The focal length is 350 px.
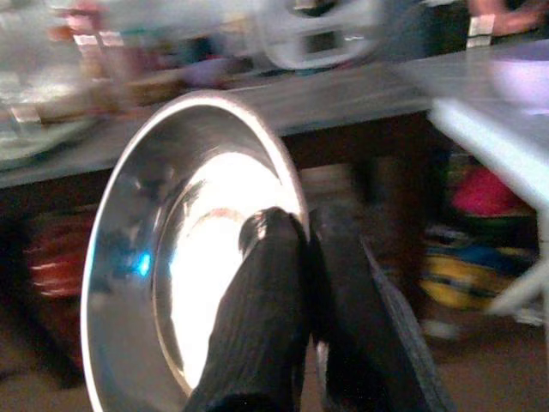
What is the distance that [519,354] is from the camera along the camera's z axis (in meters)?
0.883

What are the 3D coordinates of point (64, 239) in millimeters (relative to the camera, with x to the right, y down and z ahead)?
(-562, 104, 934)

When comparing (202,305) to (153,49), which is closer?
(202,305)

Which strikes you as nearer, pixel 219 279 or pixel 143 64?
pixel 219 279

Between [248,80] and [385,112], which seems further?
[248,80]

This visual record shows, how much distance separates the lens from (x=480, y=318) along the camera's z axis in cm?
94.4

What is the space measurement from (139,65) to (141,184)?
98.5 cm

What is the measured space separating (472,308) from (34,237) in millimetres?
1139

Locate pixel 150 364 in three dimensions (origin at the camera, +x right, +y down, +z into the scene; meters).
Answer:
(-0.059, 0.079, 0.167)

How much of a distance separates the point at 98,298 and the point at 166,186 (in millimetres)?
65

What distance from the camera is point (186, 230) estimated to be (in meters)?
0.177

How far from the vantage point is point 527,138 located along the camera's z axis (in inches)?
12.25

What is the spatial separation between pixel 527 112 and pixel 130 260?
0.392 meters

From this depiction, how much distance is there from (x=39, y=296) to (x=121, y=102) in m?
0.559

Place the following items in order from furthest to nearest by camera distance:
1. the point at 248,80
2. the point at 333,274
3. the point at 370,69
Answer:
the point at 248,80 → the point at 370,69 → the point at 333,274

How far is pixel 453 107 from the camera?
427mm

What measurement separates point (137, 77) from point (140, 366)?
1.010 metres

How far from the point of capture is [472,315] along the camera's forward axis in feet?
3.043

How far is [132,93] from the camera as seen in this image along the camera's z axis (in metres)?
0.979

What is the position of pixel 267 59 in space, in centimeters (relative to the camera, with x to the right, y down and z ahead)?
(-1.6, -37.1, 91.0)

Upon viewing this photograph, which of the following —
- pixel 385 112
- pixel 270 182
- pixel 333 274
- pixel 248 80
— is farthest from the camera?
pixel 248 80

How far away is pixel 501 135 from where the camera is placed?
33.2 cm

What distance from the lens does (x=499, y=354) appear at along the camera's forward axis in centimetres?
89.3
